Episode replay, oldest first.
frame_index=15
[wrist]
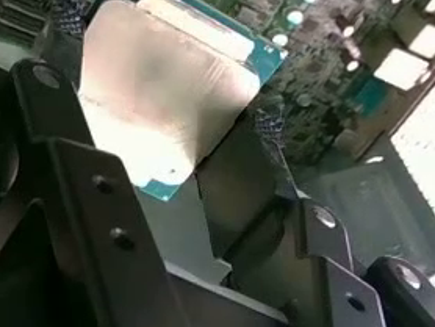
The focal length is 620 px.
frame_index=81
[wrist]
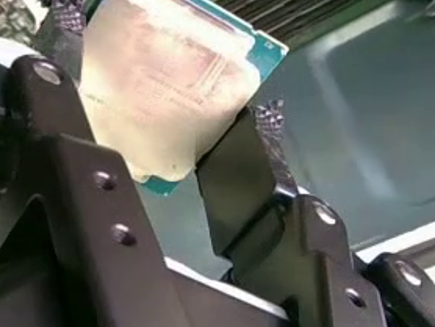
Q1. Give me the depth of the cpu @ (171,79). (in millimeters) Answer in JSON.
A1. {"result_mm": 143}

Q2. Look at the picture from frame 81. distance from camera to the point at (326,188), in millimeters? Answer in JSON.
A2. {"result_mm": 261}

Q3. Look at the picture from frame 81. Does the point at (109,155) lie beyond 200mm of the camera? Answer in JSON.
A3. {"result": false}

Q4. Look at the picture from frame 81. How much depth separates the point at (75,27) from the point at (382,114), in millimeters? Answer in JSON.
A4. {"result_mm": 149}

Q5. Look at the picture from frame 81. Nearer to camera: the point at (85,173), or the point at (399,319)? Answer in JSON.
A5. {"result": "point at (85,173)"}

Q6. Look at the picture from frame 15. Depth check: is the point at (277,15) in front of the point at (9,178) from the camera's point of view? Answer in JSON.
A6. {"result": false}

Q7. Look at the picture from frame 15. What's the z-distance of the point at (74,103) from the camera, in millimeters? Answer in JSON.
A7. {"result_mm": 104}

